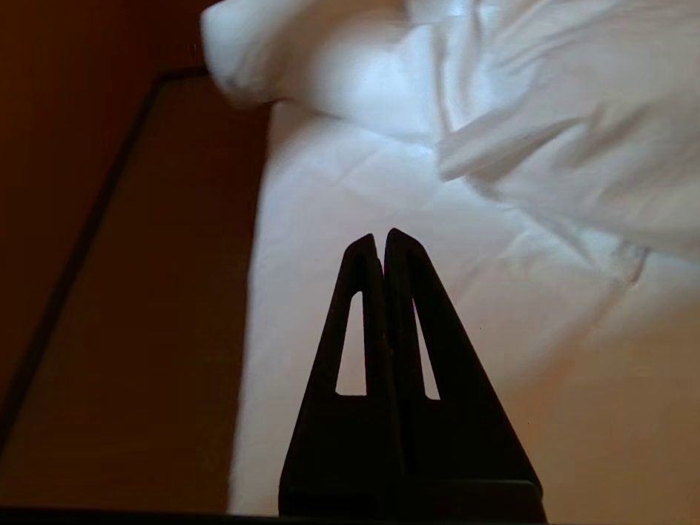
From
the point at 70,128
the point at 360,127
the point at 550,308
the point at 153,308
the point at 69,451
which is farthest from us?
the point at 70,128

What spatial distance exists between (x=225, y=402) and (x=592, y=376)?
82.9cm

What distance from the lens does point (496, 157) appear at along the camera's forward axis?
404 mm

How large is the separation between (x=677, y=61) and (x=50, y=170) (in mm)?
1353

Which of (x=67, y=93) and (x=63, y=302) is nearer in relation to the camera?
(x=63, y=302)

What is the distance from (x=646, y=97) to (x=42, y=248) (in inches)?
50.42

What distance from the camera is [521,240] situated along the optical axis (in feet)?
1.412

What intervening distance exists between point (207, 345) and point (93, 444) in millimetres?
302

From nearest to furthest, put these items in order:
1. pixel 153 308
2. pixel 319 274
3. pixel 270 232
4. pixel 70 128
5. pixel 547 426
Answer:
pixel 547 426
pixel 319 274
pixel 270 232
pixel 153 308
pixel 70 128

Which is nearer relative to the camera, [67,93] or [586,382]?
[586,382]

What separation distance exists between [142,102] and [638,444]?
1.956m

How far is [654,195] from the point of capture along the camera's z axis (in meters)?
0.364

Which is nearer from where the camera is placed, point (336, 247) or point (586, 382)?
point (586, 382)

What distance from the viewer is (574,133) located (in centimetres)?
37.1

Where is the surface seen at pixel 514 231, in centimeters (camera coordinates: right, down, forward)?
(14.8, -2.7, 43.8)

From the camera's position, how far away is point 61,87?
4.361 ft

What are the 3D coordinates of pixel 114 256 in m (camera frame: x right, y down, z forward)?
(-0.647, -0.015, 1.312)

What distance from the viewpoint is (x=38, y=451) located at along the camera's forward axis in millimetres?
979

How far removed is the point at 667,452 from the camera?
0.978 ft

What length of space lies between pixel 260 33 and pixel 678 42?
489mm

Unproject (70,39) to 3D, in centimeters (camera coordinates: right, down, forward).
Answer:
(-81.9, -65.3, 139.9)

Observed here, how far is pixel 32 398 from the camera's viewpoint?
105.6 cm

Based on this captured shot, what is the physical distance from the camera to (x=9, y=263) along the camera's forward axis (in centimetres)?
106.0
